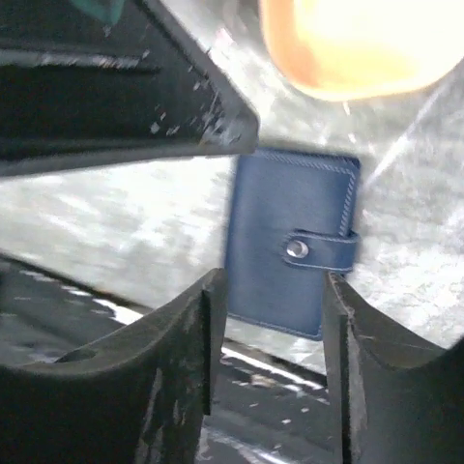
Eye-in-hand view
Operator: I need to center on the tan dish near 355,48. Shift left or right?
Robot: From what I can see, right.
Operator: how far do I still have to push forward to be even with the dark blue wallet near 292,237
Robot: About 0.078 meters along the axis.
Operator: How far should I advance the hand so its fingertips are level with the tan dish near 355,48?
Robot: Approx. 0.147 meters.
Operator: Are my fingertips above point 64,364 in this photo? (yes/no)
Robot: Yes.
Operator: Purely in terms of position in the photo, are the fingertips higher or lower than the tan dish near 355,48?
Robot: In the photo, the fingertips appear lower than the tan dish near 355,48.
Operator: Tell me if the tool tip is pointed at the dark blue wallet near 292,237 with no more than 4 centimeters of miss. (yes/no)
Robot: No
